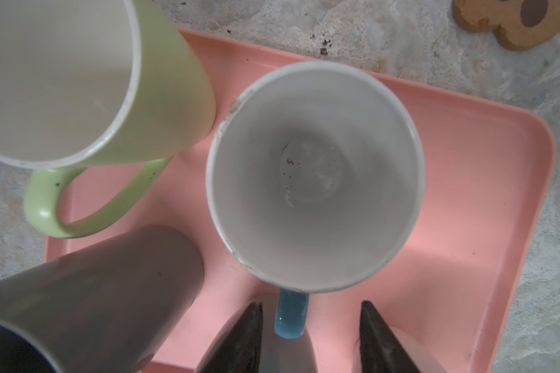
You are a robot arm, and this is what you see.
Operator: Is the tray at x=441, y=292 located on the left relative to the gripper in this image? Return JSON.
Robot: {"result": false}
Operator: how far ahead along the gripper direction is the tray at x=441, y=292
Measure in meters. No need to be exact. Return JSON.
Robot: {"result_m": 0.08}
